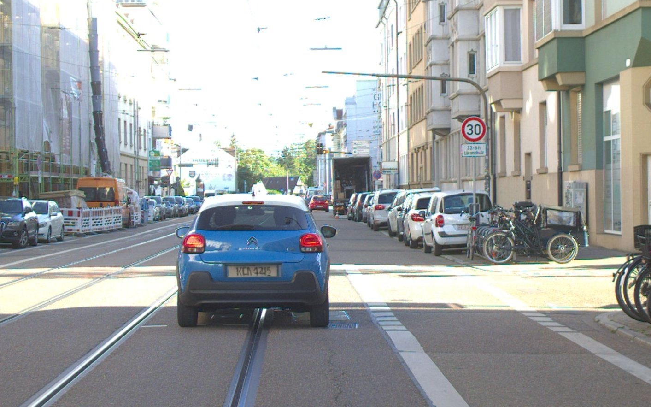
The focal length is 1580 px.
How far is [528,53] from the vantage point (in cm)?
5021

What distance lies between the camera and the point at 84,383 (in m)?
12.9

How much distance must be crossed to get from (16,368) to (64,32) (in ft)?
212

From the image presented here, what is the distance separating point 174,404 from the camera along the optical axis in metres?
11.3

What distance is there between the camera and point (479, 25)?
202 feet

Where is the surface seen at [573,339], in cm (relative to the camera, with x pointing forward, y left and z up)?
(1656, -259, -142)

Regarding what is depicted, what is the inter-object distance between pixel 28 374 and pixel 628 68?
24.6m

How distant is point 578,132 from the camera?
42706mm

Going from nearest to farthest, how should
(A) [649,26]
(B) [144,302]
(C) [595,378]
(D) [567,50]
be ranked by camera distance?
(C) [595,378] < (B) [144,302] < (A) [649,26] < (D) [567,50]

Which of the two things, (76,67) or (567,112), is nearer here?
(567,112)

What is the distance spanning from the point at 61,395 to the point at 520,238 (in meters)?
21.1

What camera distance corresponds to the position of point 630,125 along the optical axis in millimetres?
37153

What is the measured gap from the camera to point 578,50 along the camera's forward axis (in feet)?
129

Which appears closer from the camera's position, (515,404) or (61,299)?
(515,404)

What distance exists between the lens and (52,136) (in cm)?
6699

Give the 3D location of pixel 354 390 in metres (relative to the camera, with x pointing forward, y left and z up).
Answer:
(12.12, -0.22, -1.43)

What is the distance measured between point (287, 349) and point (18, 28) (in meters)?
48.0

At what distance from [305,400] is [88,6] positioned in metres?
68.7

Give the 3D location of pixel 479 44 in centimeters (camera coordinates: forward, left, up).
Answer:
(6163, -600, 614)

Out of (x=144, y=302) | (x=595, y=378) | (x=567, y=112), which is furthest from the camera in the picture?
(x=567, y=112)

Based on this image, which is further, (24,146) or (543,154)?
(24,146)

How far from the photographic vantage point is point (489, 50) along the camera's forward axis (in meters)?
61.6

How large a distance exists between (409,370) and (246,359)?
1.64 m
